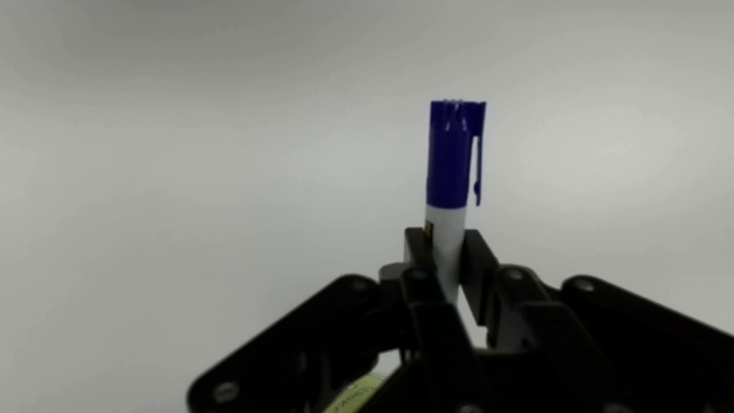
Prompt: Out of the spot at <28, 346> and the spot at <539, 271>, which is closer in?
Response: The spot at <28, 346> is closer.

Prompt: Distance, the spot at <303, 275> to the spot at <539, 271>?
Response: approx 22.2 centimeters

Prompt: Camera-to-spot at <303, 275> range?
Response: Its depth is about 35.7 centimeters.

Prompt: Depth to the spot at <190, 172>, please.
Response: The camera is 35.4 centimeters from the spot at <190, 172>.

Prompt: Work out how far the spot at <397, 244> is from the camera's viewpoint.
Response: Estimated at 37.7 centimeters.

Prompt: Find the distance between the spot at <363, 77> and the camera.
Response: Its depth is about 40.1 centimeters.

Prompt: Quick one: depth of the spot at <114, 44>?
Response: The depth is 36.0 centimeters.

